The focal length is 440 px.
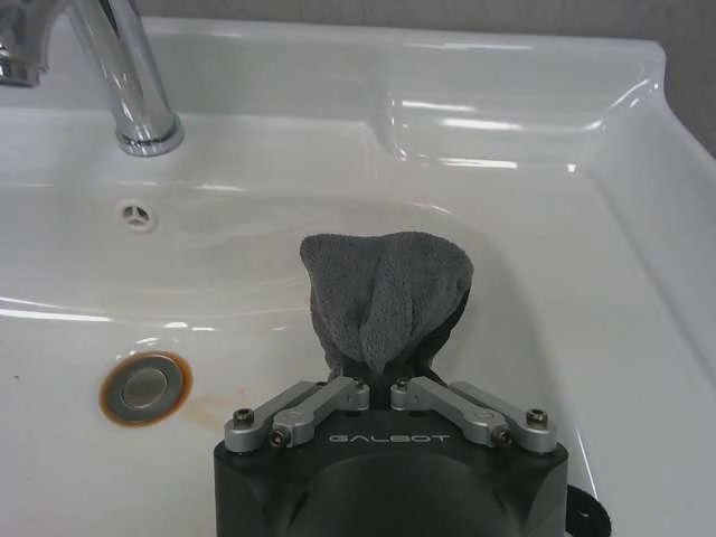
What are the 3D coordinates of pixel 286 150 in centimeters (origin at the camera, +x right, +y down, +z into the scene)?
(-5.3, -9.8, 35.1)

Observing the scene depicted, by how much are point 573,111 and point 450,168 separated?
110 mm

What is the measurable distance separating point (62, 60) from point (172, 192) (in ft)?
0.477

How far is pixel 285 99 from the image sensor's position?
36.0 centimetres

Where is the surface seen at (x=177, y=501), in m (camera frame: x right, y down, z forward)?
(-0.119, 0.156, 0.293)

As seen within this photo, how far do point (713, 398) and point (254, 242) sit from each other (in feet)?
0.985

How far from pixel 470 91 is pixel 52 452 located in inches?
16.36

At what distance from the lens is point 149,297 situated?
1.204 feet

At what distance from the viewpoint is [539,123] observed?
1.141 feet

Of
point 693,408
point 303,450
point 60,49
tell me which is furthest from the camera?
point 60,49

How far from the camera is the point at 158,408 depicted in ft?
1.097

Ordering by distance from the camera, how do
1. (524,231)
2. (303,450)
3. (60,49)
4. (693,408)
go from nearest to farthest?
(303,450)
(693,408)
(524,231)
(60,49)

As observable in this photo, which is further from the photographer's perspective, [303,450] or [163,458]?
[163,458]

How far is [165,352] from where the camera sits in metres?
0.363

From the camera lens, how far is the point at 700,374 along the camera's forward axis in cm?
22.5

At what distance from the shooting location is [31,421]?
1.058ft

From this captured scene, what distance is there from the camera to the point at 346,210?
1.067 ft

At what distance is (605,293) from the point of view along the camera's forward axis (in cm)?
26.2

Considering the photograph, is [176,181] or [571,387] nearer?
[571,387]

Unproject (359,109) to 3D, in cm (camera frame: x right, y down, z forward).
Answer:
(0.5, -13.6, 36.3)

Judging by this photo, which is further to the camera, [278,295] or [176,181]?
[278,295]

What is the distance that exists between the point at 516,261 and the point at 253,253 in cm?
19.7

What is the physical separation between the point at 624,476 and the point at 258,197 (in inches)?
10.77
